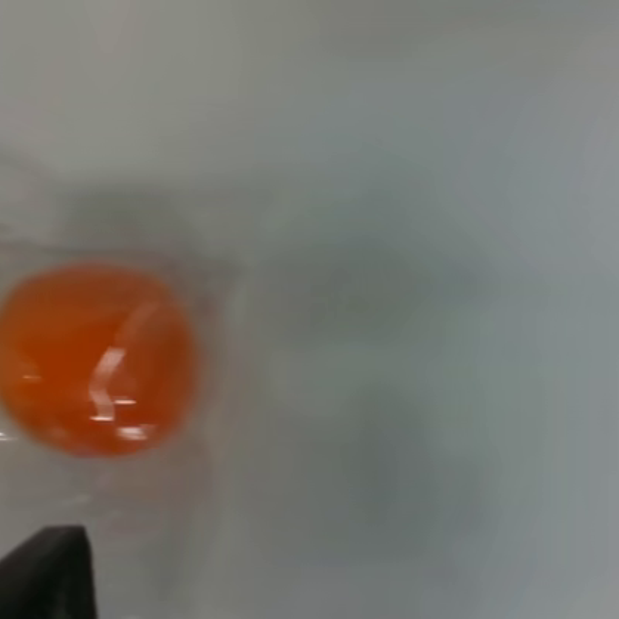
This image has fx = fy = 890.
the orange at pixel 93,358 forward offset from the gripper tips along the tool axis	21 cm
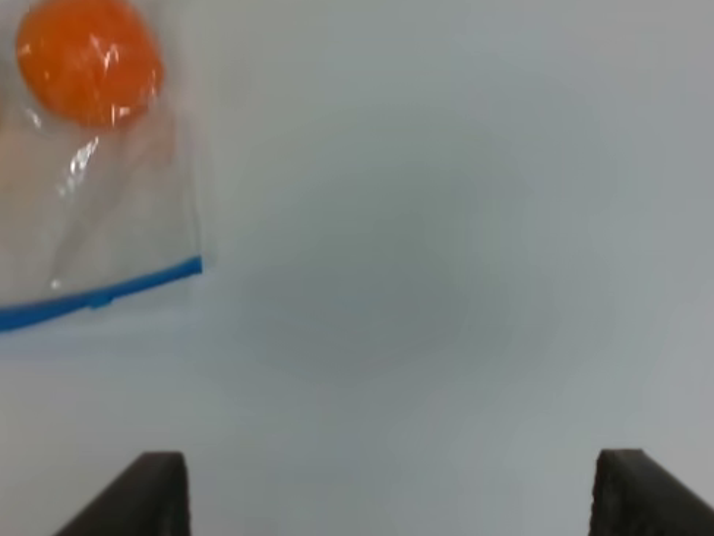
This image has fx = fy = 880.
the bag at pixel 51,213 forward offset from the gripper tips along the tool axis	36 cm
